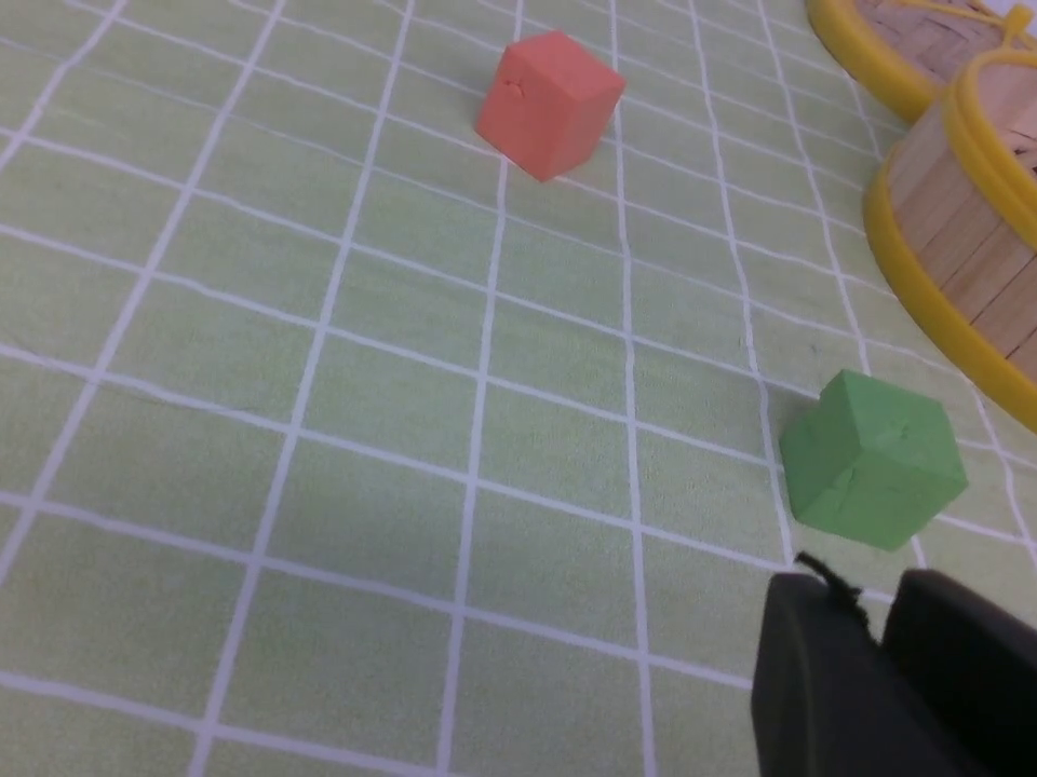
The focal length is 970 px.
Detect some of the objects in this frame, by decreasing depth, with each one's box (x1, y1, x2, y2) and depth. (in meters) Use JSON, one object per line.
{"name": "red cube", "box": [475, 30, 625, 181], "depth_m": 0.347}
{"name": "green cube", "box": [780, 370, 968, 550], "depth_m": 0.272}

